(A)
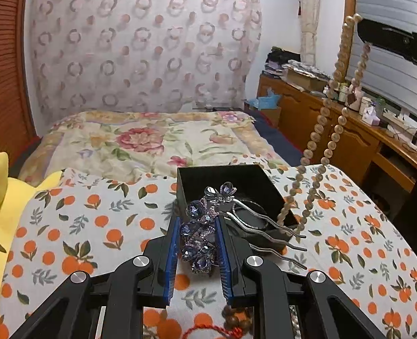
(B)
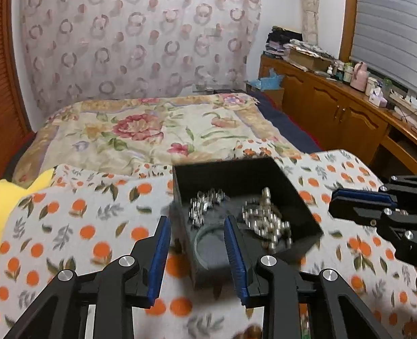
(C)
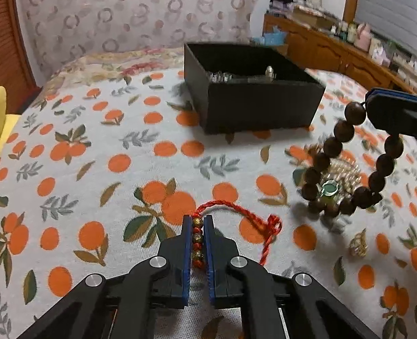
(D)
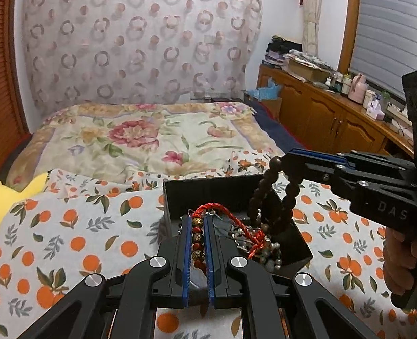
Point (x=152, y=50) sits 161.9 centimetres from the camera.
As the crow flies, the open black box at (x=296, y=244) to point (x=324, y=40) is 220.3 centimetres.
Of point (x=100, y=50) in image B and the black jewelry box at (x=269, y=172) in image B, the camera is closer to the black jewelry box at (x=269, y=172) in image B.
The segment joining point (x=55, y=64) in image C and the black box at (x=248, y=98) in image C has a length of 216.9 centimetres.
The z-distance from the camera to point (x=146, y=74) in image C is 28.5 centimetres.
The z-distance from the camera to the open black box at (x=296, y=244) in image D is 19.6 centimetres.
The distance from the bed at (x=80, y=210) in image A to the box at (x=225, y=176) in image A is 22.7 centimetres.
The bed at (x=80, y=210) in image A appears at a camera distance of 26.4 centimetres.
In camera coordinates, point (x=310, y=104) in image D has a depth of 150.4 centimetres.
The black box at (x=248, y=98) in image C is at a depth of 17.2 centimetres.
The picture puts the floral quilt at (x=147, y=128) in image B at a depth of 96.7 centimetres.
